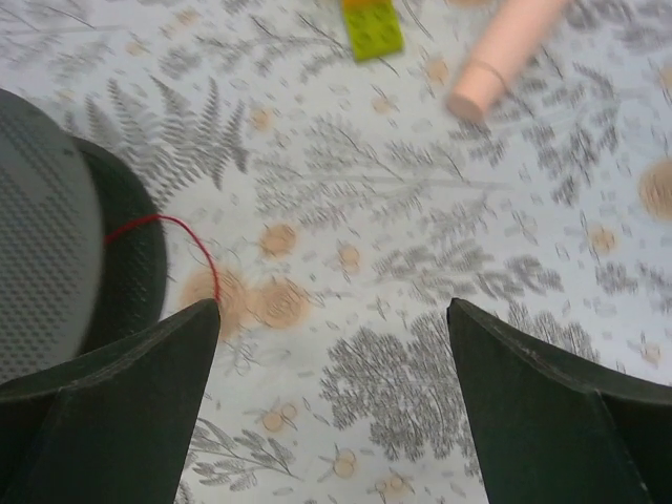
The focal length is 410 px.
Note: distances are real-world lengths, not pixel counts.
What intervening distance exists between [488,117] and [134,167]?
9.03 inches

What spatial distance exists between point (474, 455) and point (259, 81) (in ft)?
0.86

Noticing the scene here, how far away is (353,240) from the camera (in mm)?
249

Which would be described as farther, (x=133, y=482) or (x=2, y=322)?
(x=2, y=322)

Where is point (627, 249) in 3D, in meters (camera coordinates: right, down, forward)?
(0.166, -0.004, 0.233)

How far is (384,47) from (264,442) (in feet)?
0.82

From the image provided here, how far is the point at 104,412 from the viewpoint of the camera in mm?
77

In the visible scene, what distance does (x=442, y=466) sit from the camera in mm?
225

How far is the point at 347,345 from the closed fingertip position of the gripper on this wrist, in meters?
0.10

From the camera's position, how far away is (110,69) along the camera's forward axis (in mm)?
284

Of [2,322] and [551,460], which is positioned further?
[2,322]

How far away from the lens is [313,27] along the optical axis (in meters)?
0.27

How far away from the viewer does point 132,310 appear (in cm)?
25.3

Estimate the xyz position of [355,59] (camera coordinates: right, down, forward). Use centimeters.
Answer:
(1.2, -12.8, 26.7)

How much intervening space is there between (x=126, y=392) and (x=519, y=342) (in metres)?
0.09

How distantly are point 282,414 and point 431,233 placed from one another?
0.14m

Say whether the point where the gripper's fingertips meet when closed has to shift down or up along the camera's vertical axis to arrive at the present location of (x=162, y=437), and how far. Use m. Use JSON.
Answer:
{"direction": "down", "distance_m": 0.026}

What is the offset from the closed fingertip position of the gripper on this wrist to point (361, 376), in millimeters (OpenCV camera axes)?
(16, 50, 88)

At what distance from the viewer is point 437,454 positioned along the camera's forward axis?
0.23 m

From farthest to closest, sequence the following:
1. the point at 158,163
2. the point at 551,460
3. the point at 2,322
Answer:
the point at 158,163 → the point at 2,322 → the point at 551,460

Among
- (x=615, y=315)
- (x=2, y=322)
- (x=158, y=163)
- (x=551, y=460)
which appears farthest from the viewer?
(x=158, y=163)

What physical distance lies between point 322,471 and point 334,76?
24.1 centimetres

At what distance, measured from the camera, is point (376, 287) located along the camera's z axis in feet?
0.80

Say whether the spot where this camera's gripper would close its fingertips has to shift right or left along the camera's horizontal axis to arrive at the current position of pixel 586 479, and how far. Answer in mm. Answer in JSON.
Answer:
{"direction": "right", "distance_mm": 43}

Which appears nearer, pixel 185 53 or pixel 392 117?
pixel 392 117

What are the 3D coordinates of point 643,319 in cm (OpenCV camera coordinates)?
(17.0, 3.5, 22.6)

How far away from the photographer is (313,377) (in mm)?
239
